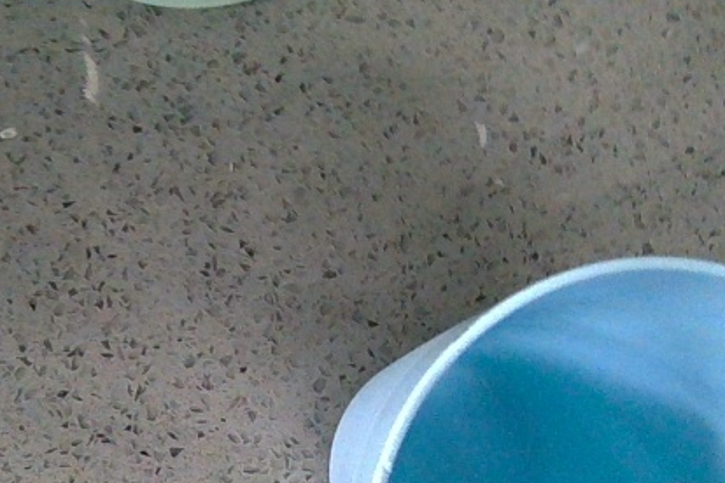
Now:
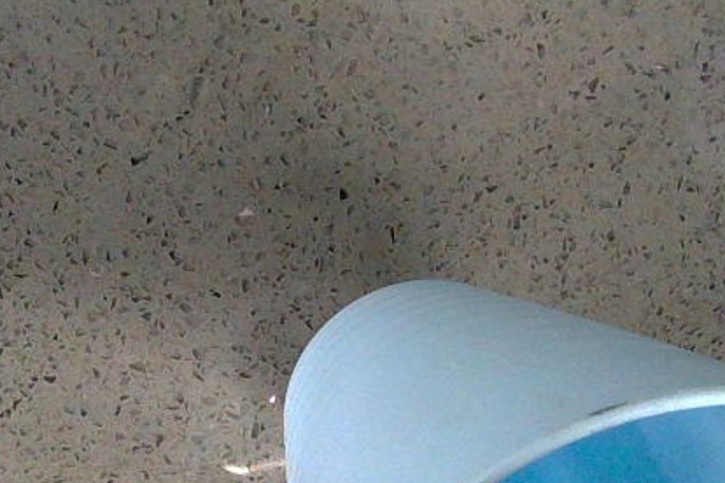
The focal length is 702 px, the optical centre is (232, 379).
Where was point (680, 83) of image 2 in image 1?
out of view
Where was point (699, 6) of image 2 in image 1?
out of view
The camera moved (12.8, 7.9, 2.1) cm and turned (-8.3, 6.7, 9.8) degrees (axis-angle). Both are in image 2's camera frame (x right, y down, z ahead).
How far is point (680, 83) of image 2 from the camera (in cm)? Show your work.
Same point in image 1: out of view, so can't triangulate
Depth by eye ≈ 19.2 cm
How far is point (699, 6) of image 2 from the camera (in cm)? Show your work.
Same point in image 1: out of view, so can't triangulate
Depth by eye ≈ 19.1 cm
